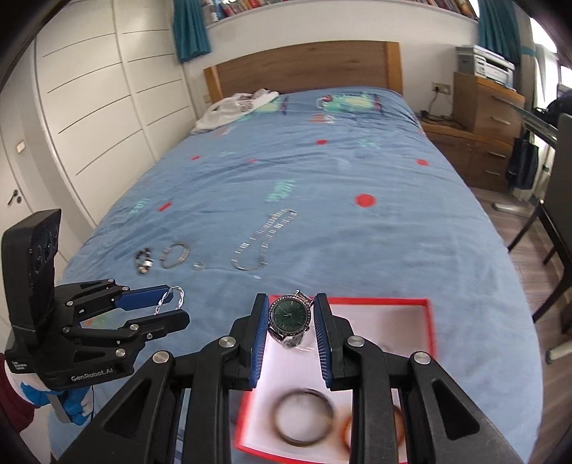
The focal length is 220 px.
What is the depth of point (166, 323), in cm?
13.9
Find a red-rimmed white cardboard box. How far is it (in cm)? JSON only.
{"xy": [398, 324], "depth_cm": 25.0}
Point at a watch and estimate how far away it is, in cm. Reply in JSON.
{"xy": [290, 314], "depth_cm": 11.7}
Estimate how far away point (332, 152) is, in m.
0.655
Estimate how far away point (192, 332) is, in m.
0.292
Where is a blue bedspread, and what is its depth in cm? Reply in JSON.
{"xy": [388, 221], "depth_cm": 39.0}
